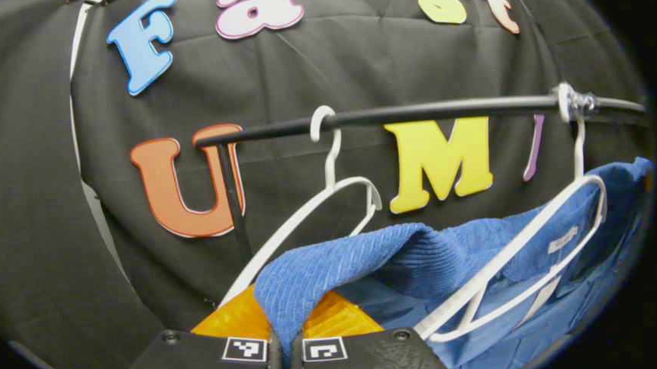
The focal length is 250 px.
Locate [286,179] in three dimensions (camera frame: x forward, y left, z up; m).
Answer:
(0.552, 0.096, 0.013)

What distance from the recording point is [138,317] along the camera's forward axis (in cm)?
39.7

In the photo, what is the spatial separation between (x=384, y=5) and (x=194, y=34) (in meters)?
0.502

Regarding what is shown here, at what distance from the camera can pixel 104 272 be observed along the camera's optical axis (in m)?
0.349

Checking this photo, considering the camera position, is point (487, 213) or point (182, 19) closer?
point (182, 19)

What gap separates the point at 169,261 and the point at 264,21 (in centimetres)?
72.5

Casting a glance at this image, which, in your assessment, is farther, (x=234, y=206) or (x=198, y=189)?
(x=198, y=189)

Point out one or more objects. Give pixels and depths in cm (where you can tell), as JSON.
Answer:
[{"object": "black rail", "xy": [411, 111], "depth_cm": 19.2}, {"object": "empty white hanger", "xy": [330, 185]}, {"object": "blue garment", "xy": [411, 261]}]

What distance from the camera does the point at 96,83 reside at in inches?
13.97

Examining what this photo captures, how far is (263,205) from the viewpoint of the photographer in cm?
55.5

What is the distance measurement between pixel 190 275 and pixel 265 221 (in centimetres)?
27.7

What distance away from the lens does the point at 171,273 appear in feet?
1.709

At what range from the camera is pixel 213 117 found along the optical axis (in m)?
0.480

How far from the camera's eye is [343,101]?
20.94 inches

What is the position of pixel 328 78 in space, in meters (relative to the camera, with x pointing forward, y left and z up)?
(0.511, -0.007, 0.273)

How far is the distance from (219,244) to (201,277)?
13.8 cm

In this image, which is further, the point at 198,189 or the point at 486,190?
the point at 486,190

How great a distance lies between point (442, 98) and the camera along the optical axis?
56.3 centimetres
